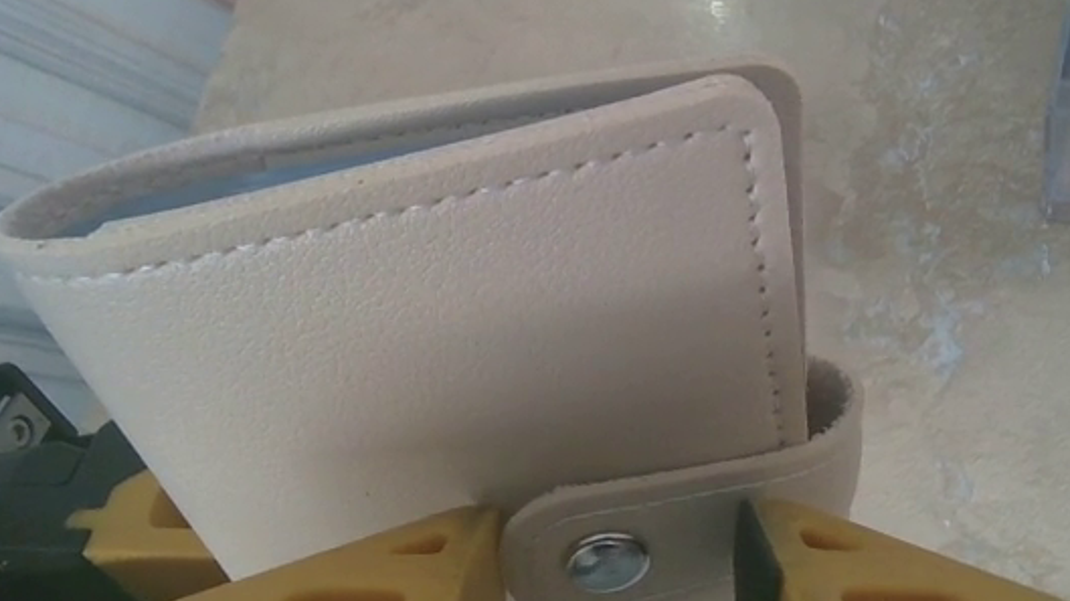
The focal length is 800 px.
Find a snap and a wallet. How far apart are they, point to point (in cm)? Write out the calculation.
Snap: at (609, 563), depth ~ 9.1 cm
Wallet: at (446, 320), depth ~ 7.2 cm
Gap in the image plane ~ 3.3 cm
Depth gap = 9.1 - 7.2 = 1.9 cm
Straight-line distance = sqrt(gap in the image plane**2 + depth gap**2) = sqrt(3.3**2 + 1.9**2) = 3.8 cm
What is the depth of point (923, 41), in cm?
30.4
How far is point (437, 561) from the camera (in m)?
0.075
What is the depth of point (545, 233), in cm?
6.8
